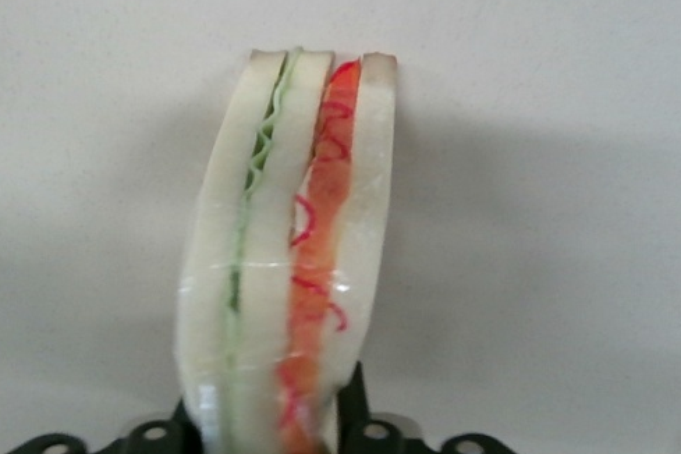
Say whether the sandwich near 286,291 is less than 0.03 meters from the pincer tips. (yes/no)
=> No.
